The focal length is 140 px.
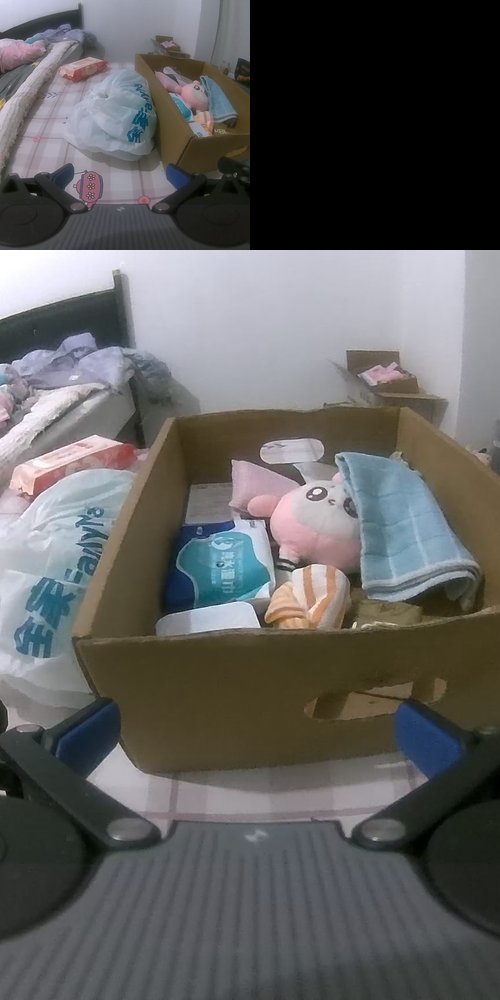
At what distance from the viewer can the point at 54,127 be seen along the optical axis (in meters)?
0.339

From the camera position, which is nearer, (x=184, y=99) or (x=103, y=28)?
(x=184, y=99)

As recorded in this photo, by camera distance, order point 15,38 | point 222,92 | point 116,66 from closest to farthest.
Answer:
point 222,92 < point 116,66 < point 15,38

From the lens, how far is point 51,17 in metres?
1.307

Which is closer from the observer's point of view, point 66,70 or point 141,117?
point 141,117

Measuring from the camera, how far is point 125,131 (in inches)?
8.78

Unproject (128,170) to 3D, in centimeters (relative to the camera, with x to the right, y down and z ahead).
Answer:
(0.7, 8.5, 26.4)

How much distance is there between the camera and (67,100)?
0.434 meters

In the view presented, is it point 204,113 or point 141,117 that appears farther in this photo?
point 204,113

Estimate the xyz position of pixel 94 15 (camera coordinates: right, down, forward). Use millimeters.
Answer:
(-394, -1450, 1455)

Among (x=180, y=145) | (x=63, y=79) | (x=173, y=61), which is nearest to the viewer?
(x=180, y=145)

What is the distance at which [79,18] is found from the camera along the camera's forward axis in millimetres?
1417

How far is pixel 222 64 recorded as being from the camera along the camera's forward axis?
0.904m

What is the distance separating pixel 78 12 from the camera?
4.443ft

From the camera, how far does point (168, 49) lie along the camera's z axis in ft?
5.118

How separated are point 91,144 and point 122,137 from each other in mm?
53

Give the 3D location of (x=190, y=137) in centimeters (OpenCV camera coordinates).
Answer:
(8.4, 1.5, 16.9)

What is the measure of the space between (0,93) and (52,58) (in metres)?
0.355

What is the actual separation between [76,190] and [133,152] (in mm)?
123

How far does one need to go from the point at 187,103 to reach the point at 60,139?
346 mm

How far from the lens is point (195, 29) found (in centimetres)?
122.0

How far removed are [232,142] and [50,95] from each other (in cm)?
53.6

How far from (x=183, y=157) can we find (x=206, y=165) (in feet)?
0.253
